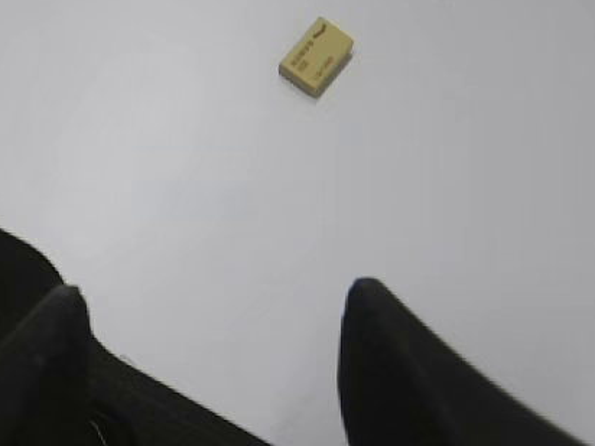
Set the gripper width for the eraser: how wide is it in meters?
0.024 meters.
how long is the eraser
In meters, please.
0.034 meters.
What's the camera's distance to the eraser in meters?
0.330 meters.
